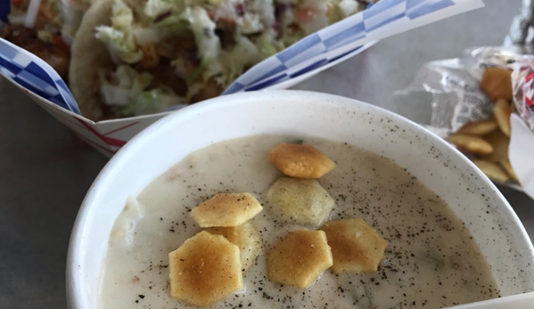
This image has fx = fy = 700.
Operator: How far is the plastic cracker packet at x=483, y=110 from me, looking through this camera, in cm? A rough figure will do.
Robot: approximately 26 cm
